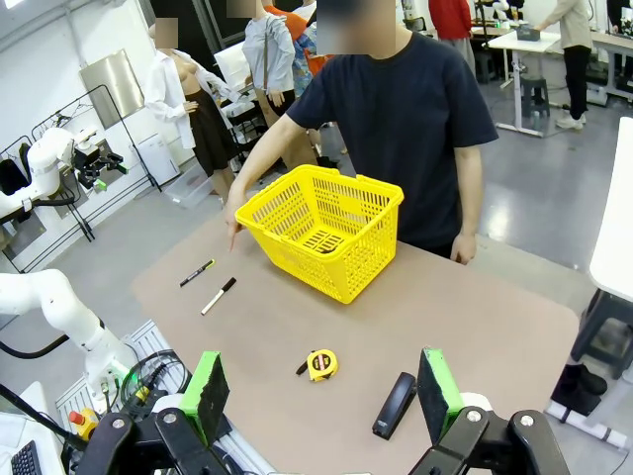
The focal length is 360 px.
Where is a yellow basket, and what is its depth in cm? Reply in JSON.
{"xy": [323, 225], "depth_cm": 103.5}
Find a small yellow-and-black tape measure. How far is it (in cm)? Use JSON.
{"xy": [321, 363], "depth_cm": 68.5}
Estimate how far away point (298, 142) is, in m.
2.372
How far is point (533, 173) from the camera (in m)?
2.444
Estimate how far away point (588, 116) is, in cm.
291.8
